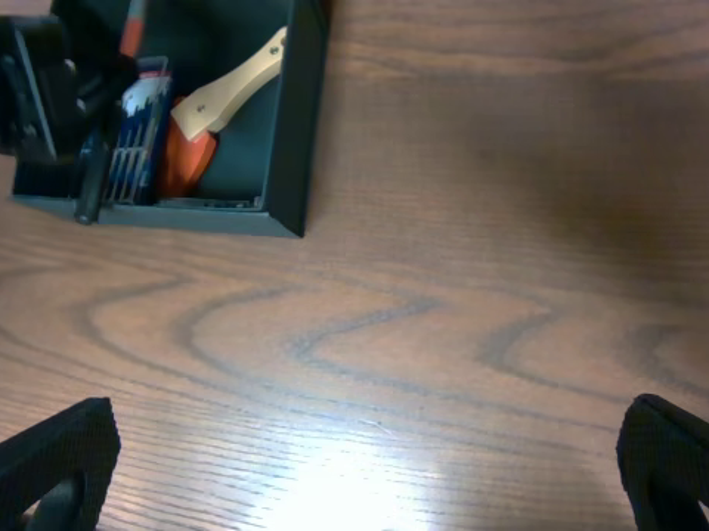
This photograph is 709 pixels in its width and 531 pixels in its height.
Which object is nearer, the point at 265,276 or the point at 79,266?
the point at 265,276

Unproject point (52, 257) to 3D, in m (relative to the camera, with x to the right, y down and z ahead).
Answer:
(-0.261, -0.007, 0.404)

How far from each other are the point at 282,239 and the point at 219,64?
0.549ft

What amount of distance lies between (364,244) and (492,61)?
0.17 meters

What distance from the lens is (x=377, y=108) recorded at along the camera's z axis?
38.0 centimetres

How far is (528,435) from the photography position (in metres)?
0.32

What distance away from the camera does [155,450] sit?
1.183 ft

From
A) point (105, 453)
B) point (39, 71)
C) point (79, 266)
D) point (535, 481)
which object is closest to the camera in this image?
point (105, 453)

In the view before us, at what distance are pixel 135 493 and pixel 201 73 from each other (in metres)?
0.34

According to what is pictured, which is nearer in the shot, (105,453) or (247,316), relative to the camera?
(105,453)

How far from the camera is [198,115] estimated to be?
0.38m

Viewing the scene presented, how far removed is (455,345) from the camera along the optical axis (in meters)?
0.34

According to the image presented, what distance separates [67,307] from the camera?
393 mm

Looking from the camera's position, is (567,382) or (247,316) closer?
(567,382)

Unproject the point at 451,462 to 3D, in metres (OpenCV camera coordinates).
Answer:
(0.065, 0.134, 0.327)

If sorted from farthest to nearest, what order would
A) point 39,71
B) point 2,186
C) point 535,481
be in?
point 2,186
point 535,481
point 39,71

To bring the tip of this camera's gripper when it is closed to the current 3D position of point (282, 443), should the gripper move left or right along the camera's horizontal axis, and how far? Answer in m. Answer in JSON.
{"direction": "left", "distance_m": 0.049}

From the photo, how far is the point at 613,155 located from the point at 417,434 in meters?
0.24

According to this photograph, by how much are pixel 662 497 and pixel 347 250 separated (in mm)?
292

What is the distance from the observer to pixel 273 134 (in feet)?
1.00

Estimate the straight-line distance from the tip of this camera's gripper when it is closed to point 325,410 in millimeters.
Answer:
261

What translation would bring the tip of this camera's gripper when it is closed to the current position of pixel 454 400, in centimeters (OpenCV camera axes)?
(7.1, 5.9, 23.8)

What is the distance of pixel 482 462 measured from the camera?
12.74 inches

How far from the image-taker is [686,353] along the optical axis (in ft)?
1.04

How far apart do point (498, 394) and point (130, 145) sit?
33.9cm

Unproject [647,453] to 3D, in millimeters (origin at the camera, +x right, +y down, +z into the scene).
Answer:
(52, 33, 86)

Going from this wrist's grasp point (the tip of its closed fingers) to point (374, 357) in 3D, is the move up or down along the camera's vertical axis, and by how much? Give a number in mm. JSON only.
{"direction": "down", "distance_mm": 32}
